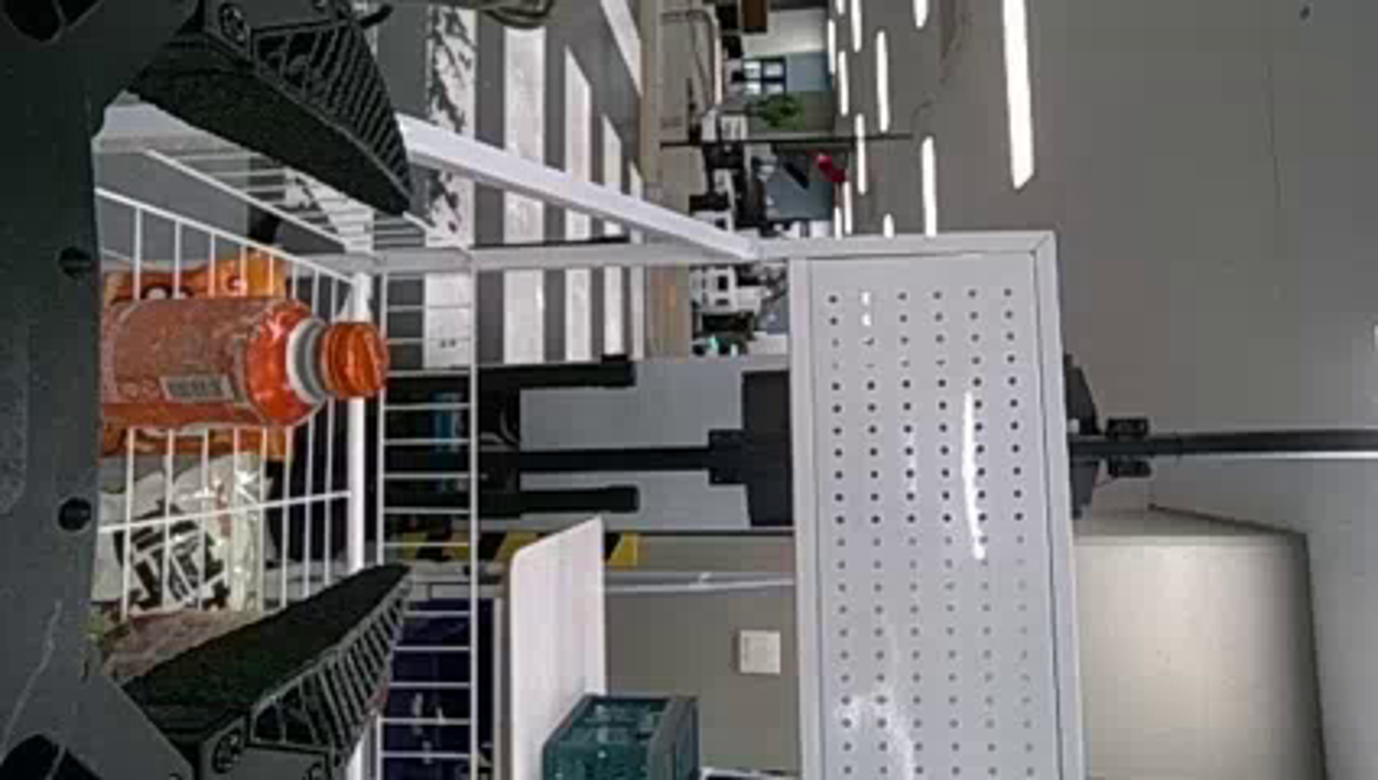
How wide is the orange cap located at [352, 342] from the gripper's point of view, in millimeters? 32 mm.
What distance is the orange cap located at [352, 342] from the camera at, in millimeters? 332 mm.
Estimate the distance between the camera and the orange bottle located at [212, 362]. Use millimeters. 319 mm.
